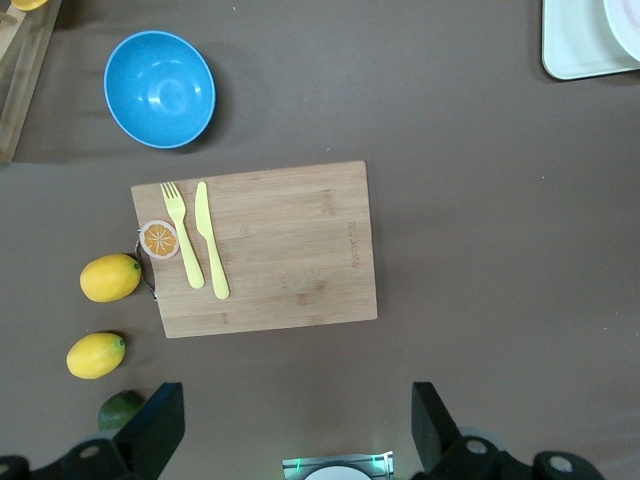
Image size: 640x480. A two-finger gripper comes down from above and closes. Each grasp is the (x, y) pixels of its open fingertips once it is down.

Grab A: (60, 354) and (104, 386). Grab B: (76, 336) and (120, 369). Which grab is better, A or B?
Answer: B

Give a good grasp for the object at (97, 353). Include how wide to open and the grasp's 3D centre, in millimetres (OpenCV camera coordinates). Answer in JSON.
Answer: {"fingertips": [[76, 333], [120, 371]], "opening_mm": 87, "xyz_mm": [-345, 167, 590]}

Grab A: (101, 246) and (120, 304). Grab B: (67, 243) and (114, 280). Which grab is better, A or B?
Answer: A

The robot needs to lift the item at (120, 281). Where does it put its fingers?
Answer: [[95, 251], [133, 299]]

